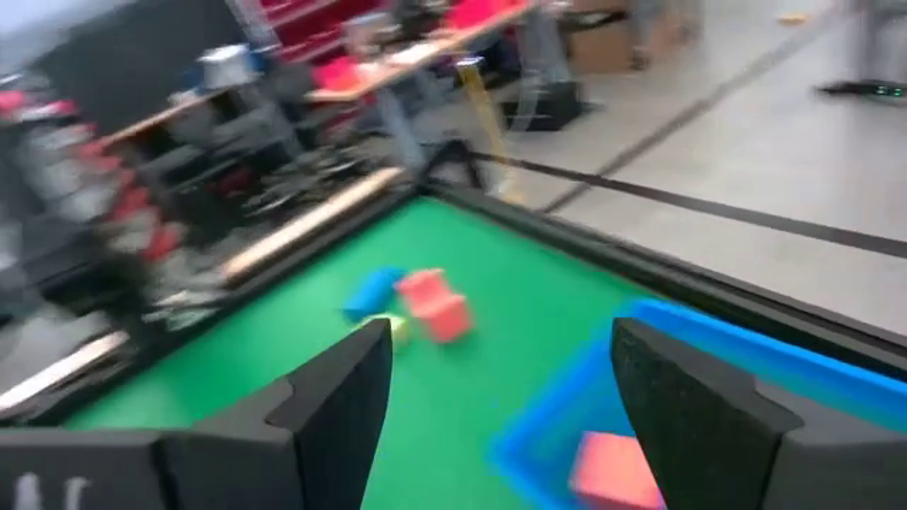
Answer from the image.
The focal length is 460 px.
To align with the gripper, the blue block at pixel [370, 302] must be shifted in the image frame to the right.
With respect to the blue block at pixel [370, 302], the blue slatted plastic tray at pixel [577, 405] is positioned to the right in the frame.
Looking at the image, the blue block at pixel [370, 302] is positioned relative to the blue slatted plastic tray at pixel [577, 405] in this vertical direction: up.
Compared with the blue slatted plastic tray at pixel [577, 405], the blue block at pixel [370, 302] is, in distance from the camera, farther.
